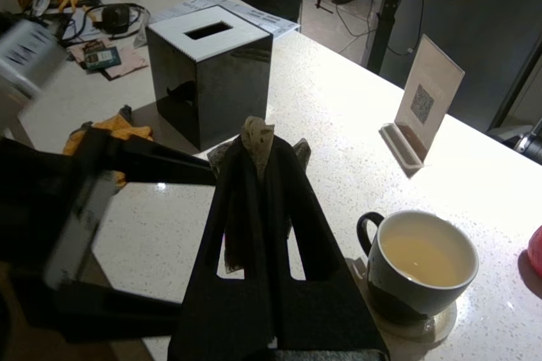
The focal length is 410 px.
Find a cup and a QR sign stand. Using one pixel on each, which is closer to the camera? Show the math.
Cup: pixel (422, 291), depth ≈ 35.8 cm
QR sign stand: pixel (422, 105), depth ≈ 59.3 cm
Comparison: 35.8 < 59.3
Answer: cup
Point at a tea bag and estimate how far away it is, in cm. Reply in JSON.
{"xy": [257, 134], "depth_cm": 11.8}
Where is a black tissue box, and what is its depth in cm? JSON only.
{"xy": [211, 73], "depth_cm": 56.8}
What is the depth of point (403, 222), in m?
0.424
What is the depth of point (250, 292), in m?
0.078
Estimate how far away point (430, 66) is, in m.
0.565
